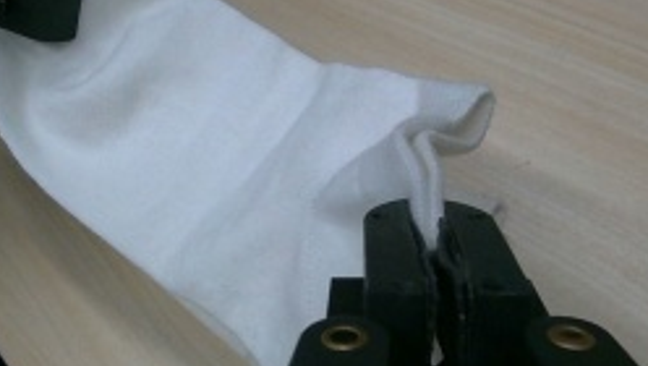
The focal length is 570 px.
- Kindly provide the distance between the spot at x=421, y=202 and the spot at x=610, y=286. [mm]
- about 82 millimeters
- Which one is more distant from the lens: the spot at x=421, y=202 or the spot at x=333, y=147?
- the spot at x=333, y=147
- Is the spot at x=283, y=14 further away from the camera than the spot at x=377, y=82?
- yes
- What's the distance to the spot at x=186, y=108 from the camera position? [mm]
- about 182 millimeters
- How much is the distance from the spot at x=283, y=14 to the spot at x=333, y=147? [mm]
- about 127 millimeters
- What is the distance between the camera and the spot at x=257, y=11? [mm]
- about 267 millimeters
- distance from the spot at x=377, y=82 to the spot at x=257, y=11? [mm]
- about 132 millimeters
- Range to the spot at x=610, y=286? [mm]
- about 154 millimeters
